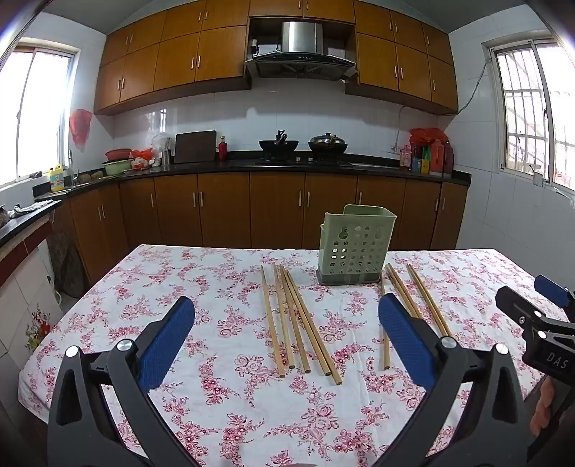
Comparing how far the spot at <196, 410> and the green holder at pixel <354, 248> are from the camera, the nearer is the spot at <196, 410>.
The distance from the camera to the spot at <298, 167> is 147.6 cm.
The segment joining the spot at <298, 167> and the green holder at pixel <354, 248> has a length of 118.5 cm.
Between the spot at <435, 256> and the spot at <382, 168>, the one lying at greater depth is the spot at <382, 168>.
